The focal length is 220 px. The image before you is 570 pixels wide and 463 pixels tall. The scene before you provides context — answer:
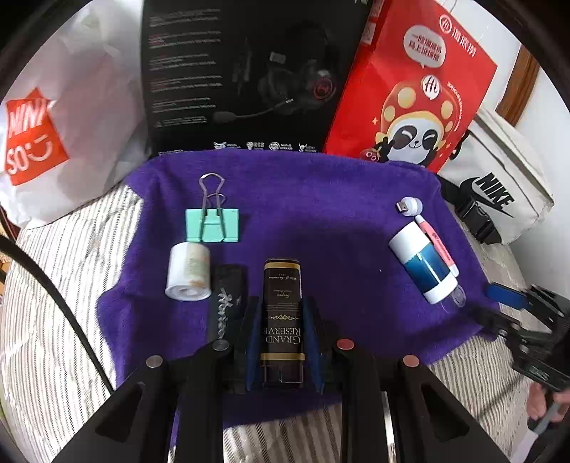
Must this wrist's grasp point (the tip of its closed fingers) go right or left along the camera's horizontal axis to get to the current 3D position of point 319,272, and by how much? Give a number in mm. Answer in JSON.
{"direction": "right", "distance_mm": 31}

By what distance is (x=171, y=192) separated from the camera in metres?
0.16

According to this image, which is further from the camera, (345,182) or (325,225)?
(345,182)

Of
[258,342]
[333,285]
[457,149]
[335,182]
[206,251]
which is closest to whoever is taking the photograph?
[258,342]

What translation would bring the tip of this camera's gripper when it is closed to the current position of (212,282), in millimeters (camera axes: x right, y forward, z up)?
(-46, 9, 11)

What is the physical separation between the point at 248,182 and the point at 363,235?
0.397ft

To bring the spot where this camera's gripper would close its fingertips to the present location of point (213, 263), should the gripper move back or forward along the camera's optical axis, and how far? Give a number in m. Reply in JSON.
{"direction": "forward", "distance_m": 0.028}

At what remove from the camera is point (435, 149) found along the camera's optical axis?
251mm

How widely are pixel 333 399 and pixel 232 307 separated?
0.09 metres

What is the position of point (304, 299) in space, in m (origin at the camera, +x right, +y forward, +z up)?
(0.012, 0.117, -0.029)

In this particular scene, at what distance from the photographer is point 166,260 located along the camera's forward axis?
141mm

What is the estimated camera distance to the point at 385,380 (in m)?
0.06

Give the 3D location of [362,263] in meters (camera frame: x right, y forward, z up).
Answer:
(0.071, 0.184, -0.014)

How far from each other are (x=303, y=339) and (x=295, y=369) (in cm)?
1.7

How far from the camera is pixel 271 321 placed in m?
0.11

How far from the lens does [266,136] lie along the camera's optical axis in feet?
0.73

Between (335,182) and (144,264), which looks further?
(335,182)

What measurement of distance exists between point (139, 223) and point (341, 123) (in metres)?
0.23

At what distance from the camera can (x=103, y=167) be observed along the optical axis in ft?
0.51

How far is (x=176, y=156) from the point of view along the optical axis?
172 millimetres

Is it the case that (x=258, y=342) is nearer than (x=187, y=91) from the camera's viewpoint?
Yes

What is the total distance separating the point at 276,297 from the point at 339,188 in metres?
0.15

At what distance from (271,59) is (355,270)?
0.683ft

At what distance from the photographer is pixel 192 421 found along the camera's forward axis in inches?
1.64

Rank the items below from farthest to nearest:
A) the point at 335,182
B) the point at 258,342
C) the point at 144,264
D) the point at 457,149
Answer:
1. the point at 457,149
2. the point at 335,182
3. the point at 144,264
4. the point at 258,342

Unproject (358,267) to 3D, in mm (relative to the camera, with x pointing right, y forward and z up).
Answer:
(67, 181, -18)

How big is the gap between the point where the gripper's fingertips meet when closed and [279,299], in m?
0.01
